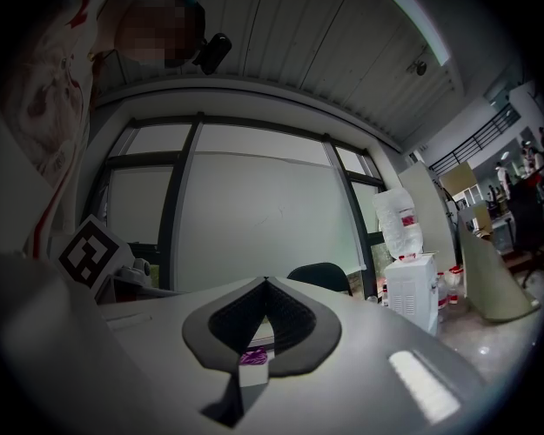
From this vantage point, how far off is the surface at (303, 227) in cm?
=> 109.3 centimeters
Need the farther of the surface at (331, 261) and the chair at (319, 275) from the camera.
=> the surface at (331, 261)
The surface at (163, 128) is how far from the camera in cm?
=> 105.1 centimeters
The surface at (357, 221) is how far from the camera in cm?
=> 120.8 centimeters
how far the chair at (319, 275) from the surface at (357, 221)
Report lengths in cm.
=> 84.3 centimeters
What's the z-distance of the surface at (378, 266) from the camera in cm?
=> 121.0 centimeters
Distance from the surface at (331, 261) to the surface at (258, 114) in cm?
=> 172.9 centimeters
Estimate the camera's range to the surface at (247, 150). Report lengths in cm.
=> 123.4 centimeters
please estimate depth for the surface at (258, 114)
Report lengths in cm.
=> 128.3 centimeters
